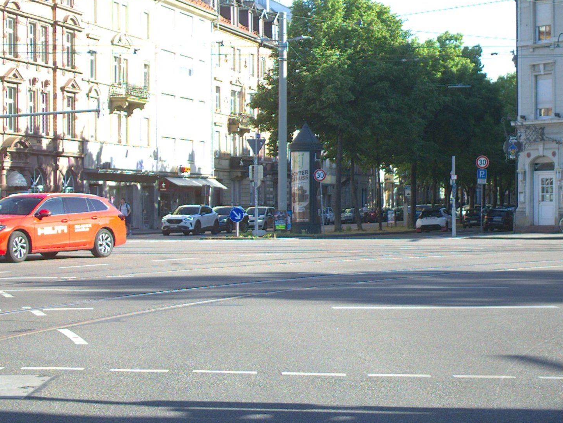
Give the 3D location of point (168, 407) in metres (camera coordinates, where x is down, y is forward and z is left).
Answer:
(1.34, 9.21, 0.78)

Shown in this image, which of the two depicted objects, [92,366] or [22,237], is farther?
[22,237]

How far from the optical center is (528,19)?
59681 mm

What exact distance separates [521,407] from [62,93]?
6561 centimetres

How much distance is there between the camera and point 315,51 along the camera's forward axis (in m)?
68.6

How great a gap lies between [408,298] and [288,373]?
25.7 ft

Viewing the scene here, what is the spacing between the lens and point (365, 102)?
70.5 m

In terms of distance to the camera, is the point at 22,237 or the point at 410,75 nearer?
the point at 22,237

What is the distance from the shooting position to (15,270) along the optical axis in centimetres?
2494

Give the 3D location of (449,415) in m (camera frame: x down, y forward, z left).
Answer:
(1.38, 9.12, -1.15)

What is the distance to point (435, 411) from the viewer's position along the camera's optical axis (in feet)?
30.1

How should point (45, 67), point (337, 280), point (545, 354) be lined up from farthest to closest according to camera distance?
point (45, 67)
point (337, 280)
point (545, 354)

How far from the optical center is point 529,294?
19164mm

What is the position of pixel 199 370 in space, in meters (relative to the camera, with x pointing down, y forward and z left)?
(1.30, 11.01, 0.68)

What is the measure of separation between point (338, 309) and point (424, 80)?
176 feet

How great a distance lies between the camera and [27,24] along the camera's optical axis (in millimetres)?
69465

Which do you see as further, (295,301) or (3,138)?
(3,138)

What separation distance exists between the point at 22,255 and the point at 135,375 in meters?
20.4

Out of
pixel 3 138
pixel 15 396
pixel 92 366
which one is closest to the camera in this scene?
pixel 15 396

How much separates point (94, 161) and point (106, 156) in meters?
1.45

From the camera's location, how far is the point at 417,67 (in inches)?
2727

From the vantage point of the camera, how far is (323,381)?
1059 centimetres

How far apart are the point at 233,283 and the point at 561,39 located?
4048 cm
